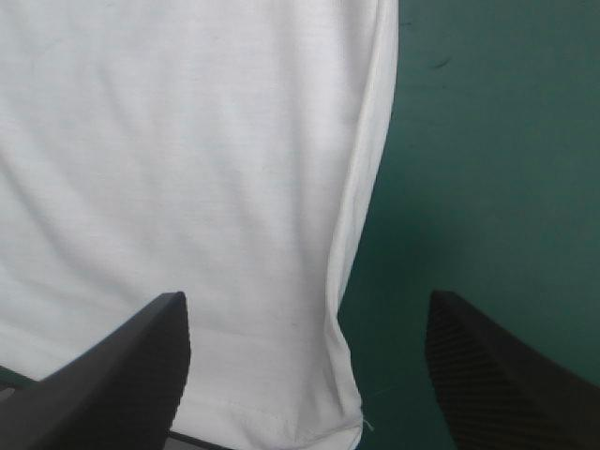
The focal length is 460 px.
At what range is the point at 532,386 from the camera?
0.249ft

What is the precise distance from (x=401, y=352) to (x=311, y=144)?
106 millimetres

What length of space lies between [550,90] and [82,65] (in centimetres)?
21.7

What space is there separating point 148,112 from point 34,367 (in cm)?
14.6

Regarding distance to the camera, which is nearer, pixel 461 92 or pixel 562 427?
pixel 562 427

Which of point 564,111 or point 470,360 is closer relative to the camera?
point 470,360

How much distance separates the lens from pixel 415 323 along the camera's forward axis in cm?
21.6

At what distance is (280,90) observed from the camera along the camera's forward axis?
217 millimetres

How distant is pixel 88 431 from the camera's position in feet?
0.23

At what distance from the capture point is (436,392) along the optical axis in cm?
11.5

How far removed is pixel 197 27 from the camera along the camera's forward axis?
220mm

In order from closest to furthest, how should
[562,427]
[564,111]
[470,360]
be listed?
[562,427], [470,360], [564,111]

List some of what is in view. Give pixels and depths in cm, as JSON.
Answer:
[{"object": "T-shirt", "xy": [188, 169], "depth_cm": 22.6}]

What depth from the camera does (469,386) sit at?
96mm

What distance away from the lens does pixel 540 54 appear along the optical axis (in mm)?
200

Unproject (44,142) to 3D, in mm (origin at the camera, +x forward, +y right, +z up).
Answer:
(235, -128, 30)

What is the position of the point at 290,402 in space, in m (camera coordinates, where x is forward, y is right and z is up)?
(0.224, -0.004, -0.096)

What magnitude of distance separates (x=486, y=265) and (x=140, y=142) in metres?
0.17
